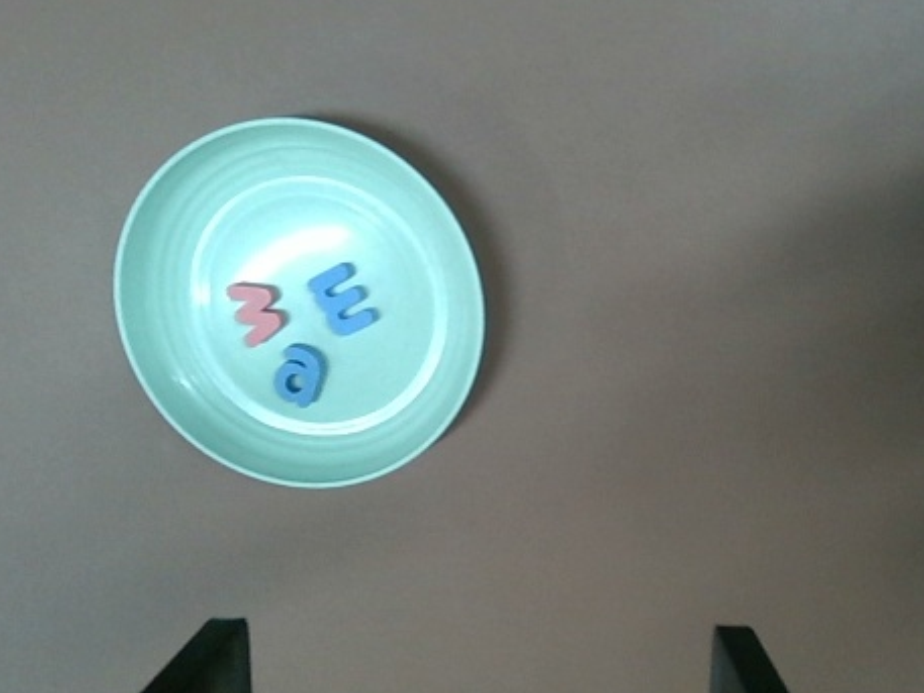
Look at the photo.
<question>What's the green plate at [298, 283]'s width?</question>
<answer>19.8 cm</answer>
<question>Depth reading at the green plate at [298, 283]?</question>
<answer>43.2 cm</answer>
